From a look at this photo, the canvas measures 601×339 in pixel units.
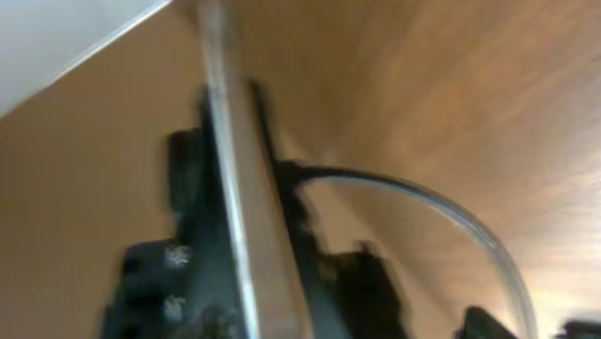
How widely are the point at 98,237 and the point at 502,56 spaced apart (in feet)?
2.385

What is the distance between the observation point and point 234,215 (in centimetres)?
11.5

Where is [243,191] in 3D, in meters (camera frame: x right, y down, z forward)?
(-0.013, 0.005, 0.117)

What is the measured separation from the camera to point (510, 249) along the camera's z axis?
472 mm

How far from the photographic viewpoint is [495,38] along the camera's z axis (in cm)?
29.7

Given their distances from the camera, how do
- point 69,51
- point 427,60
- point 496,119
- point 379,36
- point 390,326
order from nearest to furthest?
point 390,326, point 496,119, point 427,60, point 379,36, point 69,51

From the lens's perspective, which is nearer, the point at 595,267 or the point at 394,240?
the point at 595,267

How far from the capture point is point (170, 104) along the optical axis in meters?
0.883

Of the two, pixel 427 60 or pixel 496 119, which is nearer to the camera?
pixel 496 119

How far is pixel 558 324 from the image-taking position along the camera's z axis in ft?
1.633

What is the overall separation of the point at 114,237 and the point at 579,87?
2.465 feet

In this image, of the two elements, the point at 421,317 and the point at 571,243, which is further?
the point at 421,317

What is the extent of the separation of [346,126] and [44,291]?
560 millimetres

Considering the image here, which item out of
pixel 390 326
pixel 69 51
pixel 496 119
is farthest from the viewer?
pixel 69 51

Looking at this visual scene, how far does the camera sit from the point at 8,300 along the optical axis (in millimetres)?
810

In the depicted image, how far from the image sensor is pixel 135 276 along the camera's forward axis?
17.6 centimetres

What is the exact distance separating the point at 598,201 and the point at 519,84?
0.330 ft

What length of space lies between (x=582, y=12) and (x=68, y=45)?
0.809 meters

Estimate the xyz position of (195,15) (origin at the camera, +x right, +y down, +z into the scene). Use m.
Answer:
(-0.178, -0.266, 0.848)

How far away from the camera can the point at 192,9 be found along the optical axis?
0.835 meters

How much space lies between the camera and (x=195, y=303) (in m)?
0.132

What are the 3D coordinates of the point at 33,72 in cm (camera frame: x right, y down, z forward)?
(-43.4, -16.0, 83.2)

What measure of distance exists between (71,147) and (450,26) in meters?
0.728
